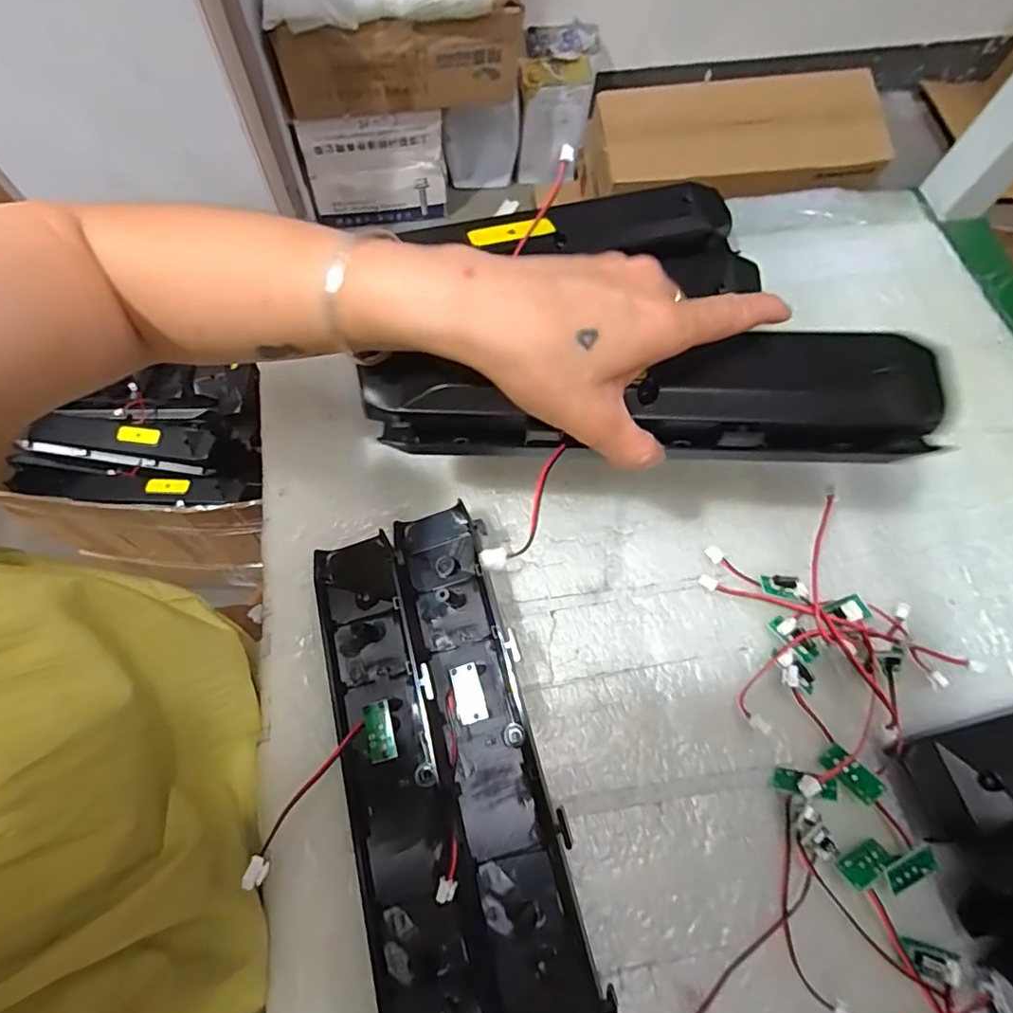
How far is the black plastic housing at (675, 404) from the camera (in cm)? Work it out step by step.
Opposite edges: (363, 396), (946, 396)
True size ≈ 28.9 cm
Apparent size = 946 - 363 = 583 px
Focal length ≈ 550 px
Distance from the camera = focal length * true size / apparent size = 550 * 28.9 / 583 = 27.3 cm
